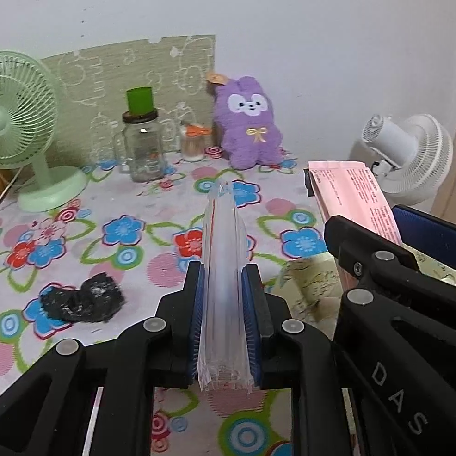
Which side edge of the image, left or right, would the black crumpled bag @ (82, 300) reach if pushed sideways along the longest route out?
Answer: right
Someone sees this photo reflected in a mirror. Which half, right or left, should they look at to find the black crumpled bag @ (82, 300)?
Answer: right
